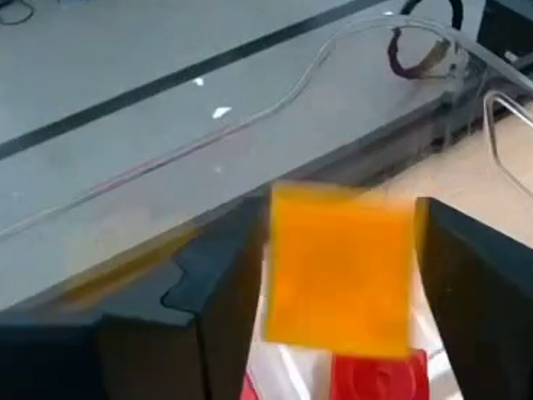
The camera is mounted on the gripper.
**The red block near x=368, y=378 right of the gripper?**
Yep

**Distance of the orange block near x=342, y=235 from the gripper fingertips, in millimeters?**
13 mm

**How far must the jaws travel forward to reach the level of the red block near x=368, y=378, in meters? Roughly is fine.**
0.01 m

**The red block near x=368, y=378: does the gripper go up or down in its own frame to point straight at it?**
Down

